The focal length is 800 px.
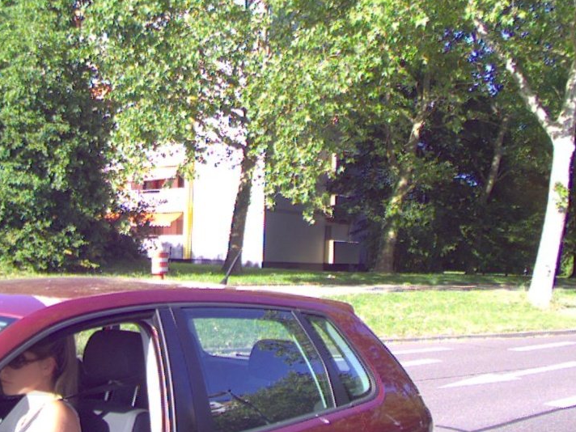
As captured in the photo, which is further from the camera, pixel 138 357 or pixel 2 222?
pixel 2 222

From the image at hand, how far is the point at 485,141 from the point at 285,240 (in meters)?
11.5

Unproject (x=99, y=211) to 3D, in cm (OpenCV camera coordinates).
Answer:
(-557, -16, 2344)

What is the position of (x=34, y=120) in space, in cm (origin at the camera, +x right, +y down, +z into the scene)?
(-702, -264, 2168)

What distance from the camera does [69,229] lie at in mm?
23505

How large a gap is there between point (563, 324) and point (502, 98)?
68.1ft

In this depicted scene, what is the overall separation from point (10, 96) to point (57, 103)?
1485 millimetres

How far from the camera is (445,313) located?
2055 centimetres

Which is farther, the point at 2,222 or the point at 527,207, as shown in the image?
the point at 527,207

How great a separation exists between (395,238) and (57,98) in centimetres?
1939

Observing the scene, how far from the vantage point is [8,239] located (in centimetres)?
2088

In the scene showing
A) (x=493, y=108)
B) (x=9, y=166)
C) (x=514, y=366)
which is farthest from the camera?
(x=493, y=108)

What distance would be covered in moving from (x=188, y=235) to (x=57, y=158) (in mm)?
26219

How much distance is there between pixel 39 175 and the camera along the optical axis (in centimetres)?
2121

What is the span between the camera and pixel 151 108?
844 inches

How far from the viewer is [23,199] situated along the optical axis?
21.2 meters

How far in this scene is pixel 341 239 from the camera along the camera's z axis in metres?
52.2

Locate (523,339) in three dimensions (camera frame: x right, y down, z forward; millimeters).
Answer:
(4677, 2491, 18140)

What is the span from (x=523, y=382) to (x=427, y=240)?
30147 mm

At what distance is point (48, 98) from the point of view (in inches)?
881

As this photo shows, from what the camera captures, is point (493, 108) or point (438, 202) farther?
point (493, 108)

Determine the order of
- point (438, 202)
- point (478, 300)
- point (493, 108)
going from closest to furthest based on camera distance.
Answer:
1. point (478, 300)
2. point (438, 202)
3. point (493, 108)

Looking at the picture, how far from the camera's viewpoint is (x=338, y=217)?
44949 millimetres
